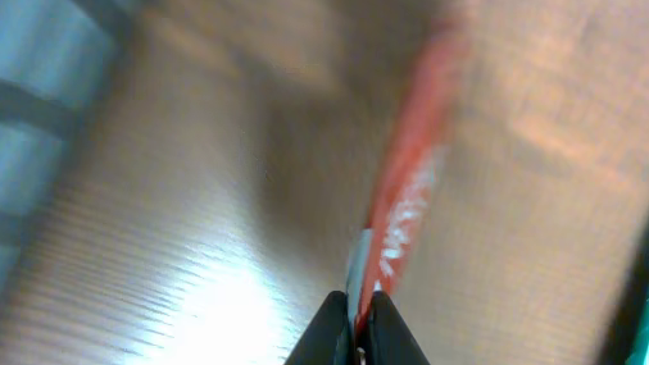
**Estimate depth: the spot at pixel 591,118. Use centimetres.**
20.5 centimetres

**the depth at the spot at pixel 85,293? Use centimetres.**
18.7 centimetres

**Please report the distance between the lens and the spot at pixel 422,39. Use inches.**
7.9 inches

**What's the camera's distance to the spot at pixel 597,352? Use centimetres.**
20.1 centimetres

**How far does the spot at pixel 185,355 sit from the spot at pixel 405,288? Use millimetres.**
103 millimetres

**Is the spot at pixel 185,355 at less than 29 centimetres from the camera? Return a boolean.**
True

